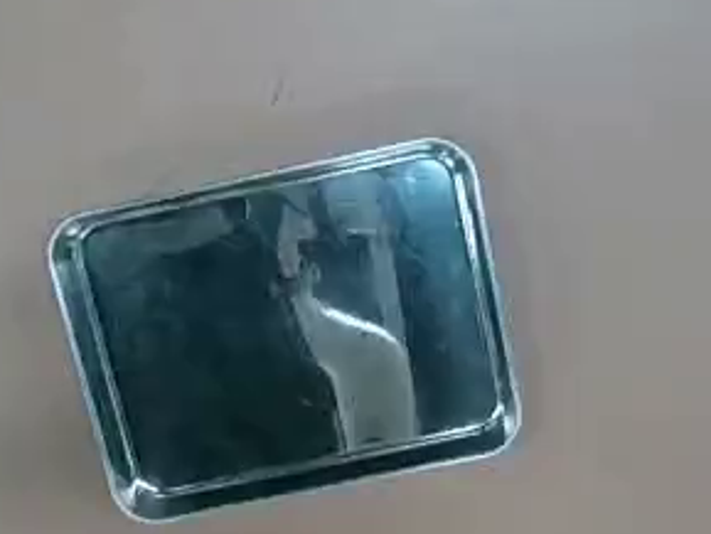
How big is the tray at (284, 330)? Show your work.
True size ≈ 26.9 cm
Edge pixels: (80, 373), (500, 289)
Size in the image = √((500 - 80)² + (373 - 289)²) = 428 px
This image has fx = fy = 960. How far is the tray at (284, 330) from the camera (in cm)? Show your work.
Distance from the camera = focal length × true size / size in the image = 960 × 26.9 / 428 = 60.3 cm
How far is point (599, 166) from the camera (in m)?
0.589
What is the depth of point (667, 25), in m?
0.575
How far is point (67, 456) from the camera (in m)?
0.621
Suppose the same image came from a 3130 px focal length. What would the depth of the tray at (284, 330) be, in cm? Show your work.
Distance from the camera = focal length × true size / size in the image = 3130 × 26.9 / 428 = 196.7 cm
